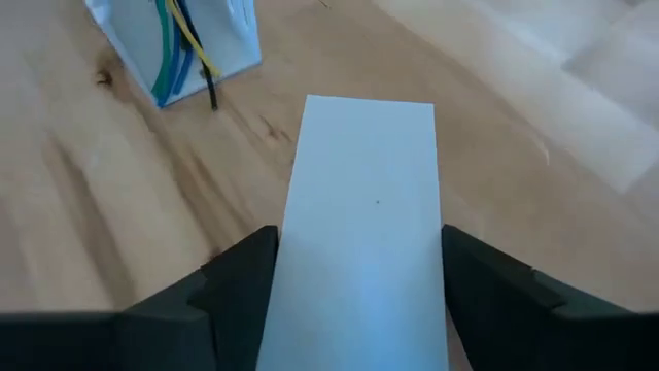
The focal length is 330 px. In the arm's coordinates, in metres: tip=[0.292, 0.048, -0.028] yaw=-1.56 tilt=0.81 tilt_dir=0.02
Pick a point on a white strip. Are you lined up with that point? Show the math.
White strip: pixel (355, 319)
Going straight down, the gripper lands at: (359, 243)
Offset right in the image ≈ -0.003 m
Offset up in the image ≈ -0.024 m
Image right, in the arm's axes = (cos(yaw), sin(yaw)) = (cos(-1.56), sin(-1.56)) = (0.011, -1.000)
Image up, in the arm's axes = (-sin(yaw), cos(yaw)) = (1.000, 0.011)
Move = offset right × image right + offset up × image up = -0.003 × (0.011, -1.000) + (-0.024) × (1.000, 0.011) = (-0.024, 0.003) m
Goal = tip + move = (0.292, 0.048) + (-0.024, 0.003) = (0.268, 0.051) m
Distance to move = √((-0.024)² + 0.003²) = 0.024 m
Lined up (within 0.02 m)? 0.024 ≥ 0.02, so no
